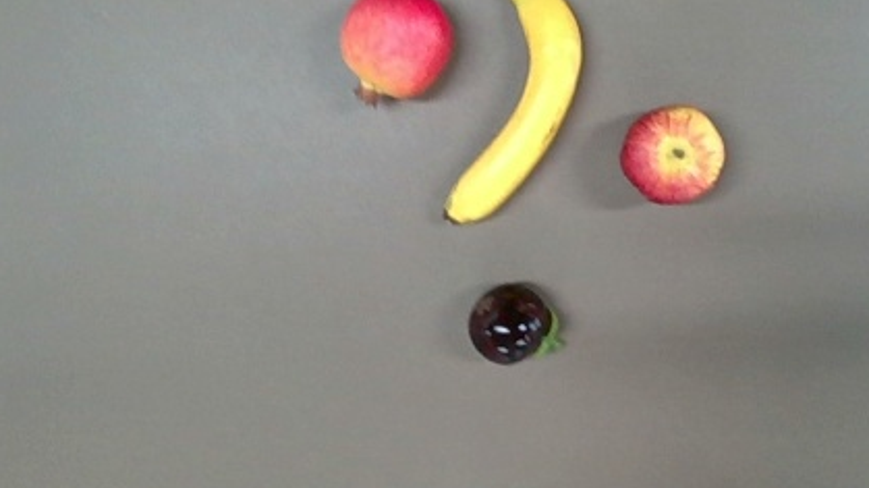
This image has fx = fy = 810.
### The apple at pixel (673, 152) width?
roughly 67 mm

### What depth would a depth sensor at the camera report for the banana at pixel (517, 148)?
roughly 584 mm

